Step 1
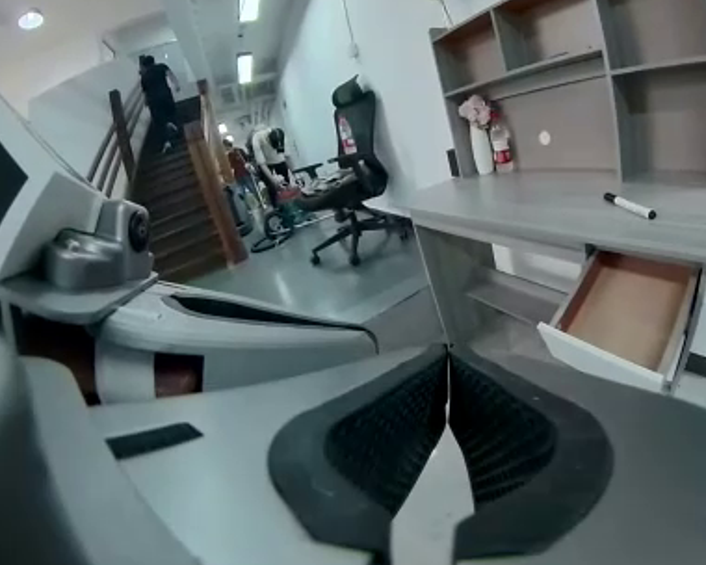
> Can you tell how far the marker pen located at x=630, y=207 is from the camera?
32.4 cm
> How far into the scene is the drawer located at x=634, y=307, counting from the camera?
32.5 cm
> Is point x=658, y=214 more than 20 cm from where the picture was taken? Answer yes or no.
Yes
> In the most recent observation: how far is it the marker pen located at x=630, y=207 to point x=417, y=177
135.9 cm
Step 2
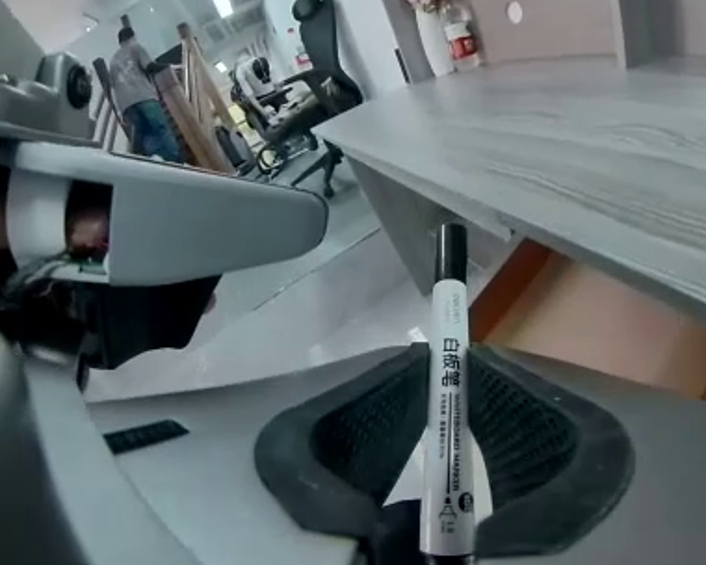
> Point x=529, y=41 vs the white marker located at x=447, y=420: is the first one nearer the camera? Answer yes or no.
No
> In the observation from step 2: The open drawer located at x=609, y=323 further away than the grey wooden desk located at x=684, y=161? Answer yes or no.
Yes
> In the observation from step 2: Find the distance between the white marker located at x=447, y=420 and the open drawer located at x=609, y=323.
16.4 cm
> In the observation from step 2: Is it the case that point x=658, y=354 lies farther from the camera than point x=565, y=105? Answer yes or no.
No
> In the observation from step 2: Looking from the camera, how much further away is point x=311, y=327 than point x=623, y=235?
108.6 cm
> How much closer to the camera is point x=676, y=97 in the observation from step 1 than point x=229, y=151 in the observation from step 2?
311.6 cm
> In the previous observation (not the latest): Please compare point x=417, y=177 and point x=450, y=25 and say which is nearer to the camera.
Point x=450, y=25
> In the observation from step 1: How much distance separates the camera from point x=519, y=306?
88.1 cm
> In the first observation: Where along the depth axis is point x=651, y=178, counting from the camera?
38.0 cm
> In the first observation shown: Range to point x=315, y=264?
203.7 cm
